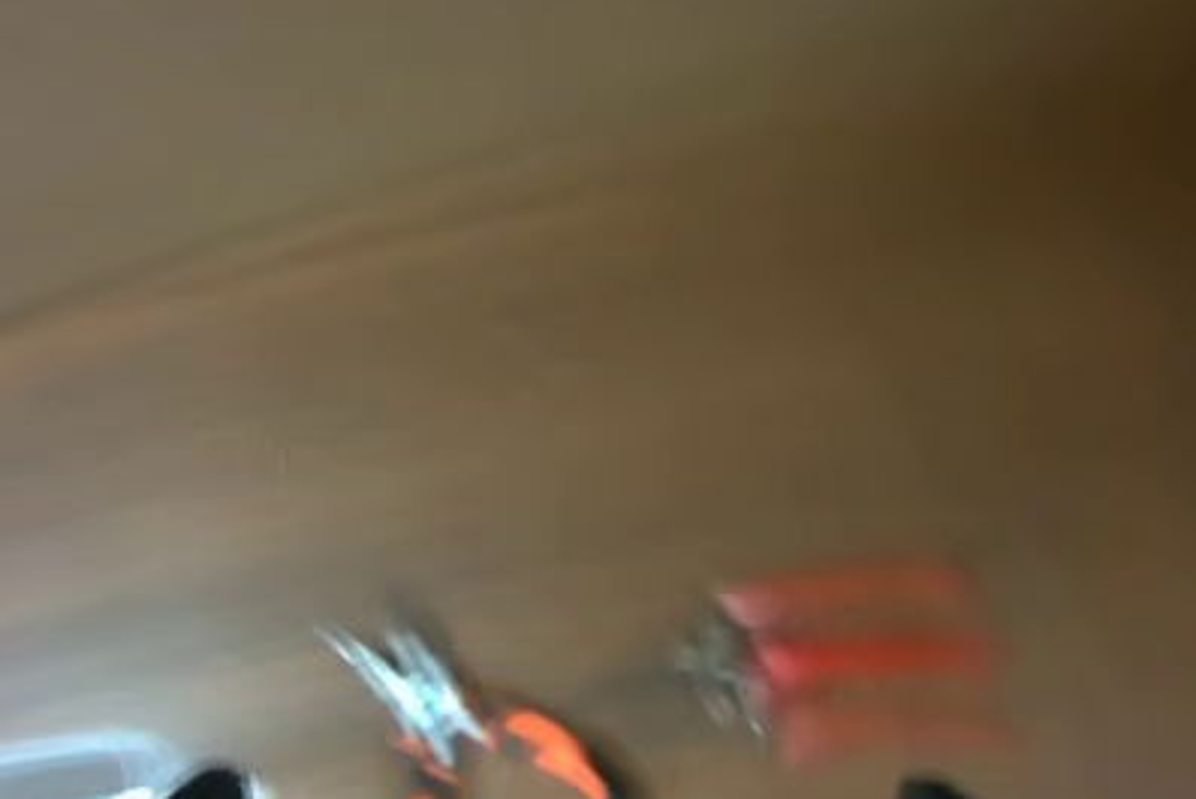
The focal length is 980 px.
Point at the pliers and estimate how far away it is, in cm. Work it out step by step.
Position in the image: (802, 637)
Edges: (690, 681), (989, 646)
Size in pixels = sqrt((989 - 690)^2 + (681 - 646)^2) = 301 px
Actual size: about 12.7 cm
Depth = focal length * actual size / size in pixels = 980 * 12.7 / 301 = 41.3 cm
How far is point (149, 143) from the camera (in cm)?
47.4
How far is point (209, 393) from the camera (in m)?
0.544
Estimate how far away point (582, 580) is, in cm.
45.9
